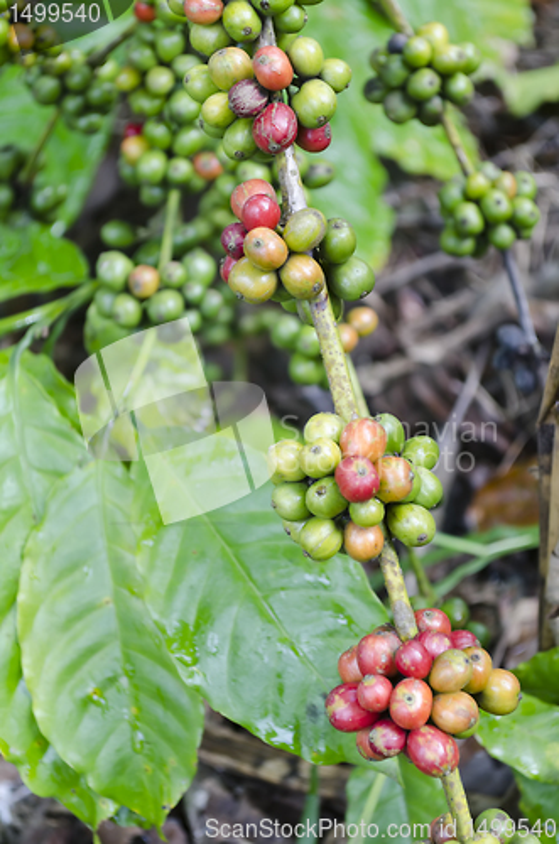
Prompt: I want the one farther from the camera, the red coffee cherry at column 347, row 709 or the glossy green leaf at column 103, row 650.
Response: the glossy green leaf

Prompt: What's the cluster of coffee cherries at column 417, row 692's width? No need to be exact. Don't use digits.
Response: two inches

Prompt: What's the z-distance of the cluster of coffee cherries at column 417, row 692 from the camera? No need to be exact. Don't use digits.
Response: ten inches

